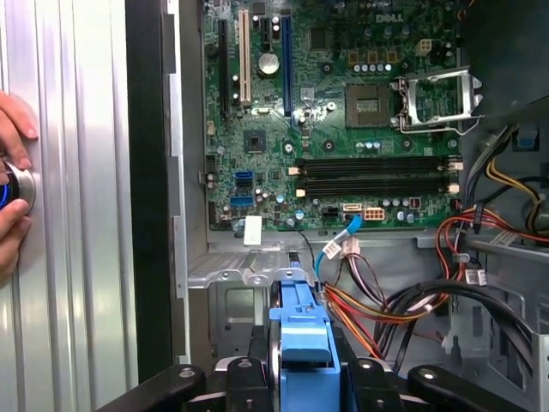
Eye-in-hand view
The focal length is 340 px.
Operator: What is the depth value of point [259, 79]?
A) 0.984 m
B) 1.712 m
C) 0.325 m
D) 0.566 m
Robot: C)
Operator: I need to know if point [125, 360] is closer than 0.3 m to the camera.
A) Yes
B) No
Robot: B)
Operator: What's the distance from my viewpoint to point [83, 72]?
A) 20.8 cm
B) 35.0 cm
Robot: B)
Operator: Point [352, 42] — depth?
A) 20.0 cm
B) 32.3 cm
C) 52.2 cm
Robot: B)
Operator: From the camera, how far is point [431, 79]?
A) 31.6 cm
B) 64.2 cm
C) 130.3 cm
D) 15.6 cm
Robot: A)
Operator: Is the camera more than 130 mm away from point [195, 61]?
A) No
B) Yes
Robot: B)
